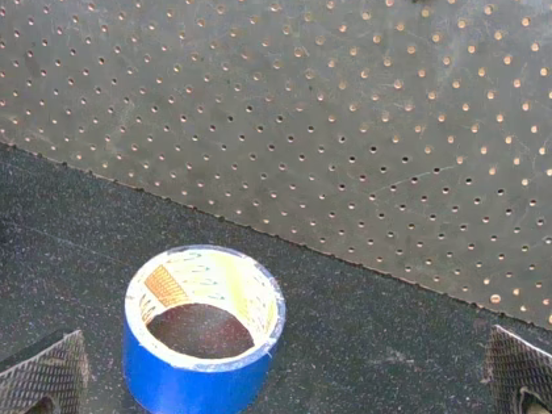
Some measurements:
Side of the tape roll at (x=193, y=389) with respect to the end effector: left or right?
Left.

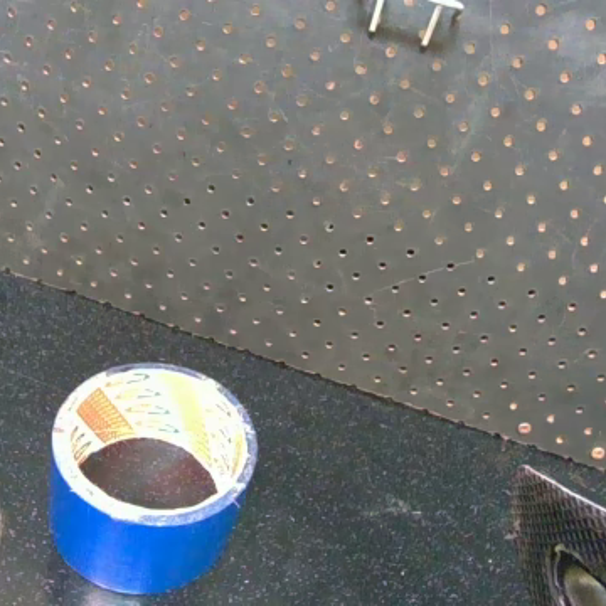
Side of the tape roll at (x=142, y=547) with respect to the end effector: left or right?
Left.

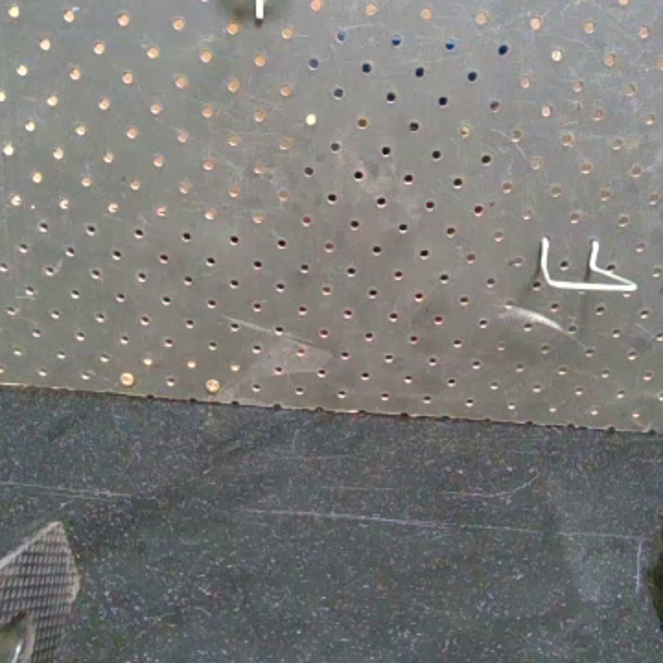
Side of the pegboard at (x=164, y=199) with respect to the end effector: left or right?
Left.

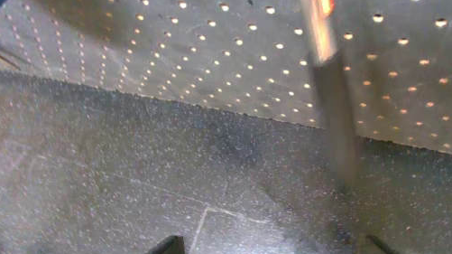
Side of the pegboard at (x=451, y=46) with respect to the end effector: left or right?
Right.

